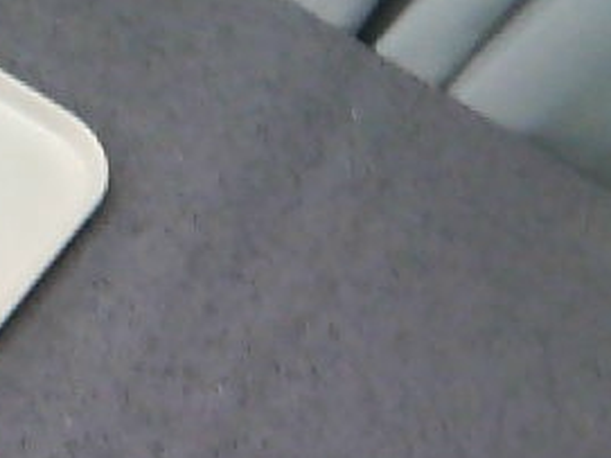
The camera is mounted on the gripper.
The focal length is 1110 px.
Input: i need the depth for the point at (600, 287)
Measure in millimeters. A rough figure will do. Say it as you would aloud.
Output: five hundred sixty millimetres
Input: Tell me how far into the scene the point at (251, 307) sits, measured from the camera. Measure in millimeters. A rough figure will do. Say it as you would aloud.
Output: four hundred sixty-eight millimetres
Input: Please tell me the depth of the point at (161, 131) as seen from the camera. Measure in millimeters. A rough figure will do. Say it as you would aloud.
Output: five hundred four millimetres
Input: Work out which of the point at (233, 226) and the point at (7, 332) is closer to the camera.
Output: the point at (7, 332)
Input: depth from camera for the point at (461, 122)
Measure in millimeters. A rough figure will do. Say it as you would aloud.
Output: five hundred eighty-nine millimetres
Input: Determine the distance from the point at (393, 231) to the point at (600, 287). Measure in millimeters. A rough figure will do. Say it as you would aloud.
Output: one hundred eight millimetres
